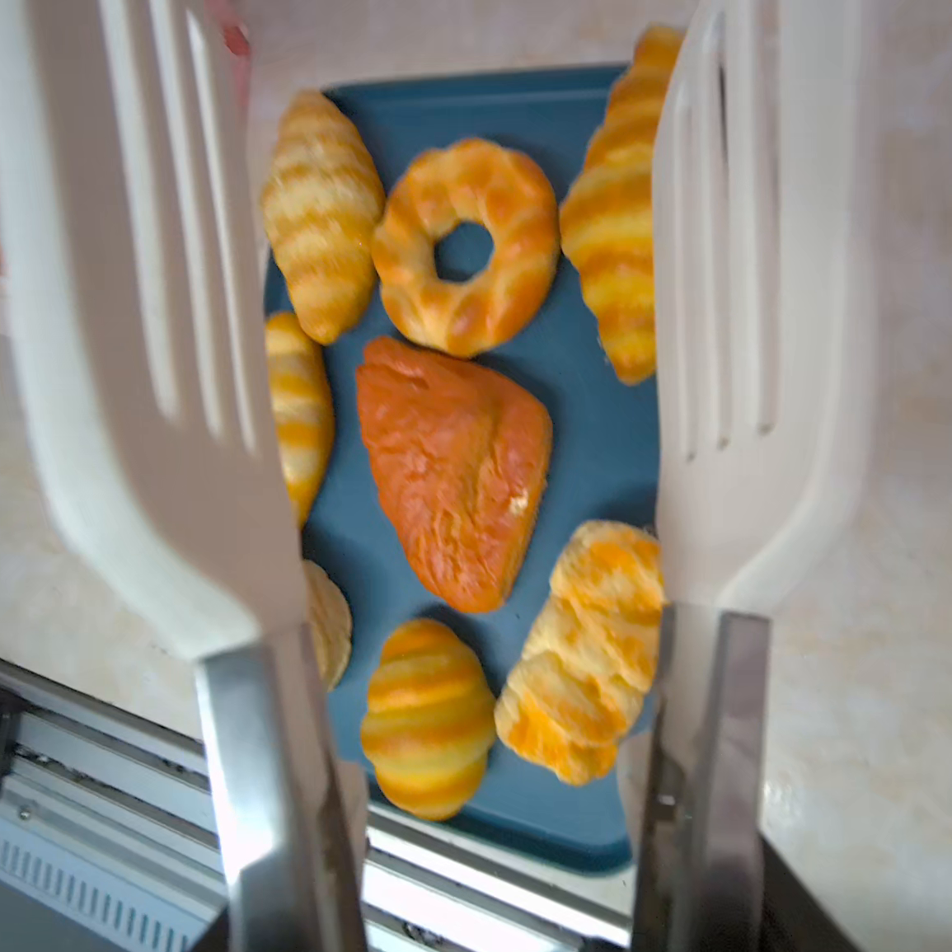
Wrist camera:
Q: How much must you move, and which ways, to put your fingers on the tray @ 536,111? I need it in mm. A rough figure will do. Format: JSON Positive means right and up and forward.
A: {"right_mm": 18, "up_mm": 121, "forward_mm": 296}
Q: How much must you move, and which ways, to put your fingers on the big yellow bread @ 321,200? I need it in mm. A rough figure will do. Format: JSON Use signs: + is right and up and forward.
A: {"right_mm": -96, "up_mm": 80, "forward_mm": 262}
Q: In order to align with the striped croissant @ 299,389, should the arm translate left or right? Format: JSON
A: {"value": "left"}
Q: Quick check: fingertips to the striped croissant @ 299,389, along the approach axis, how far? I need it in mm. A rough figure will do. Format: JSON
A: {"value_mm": 236}
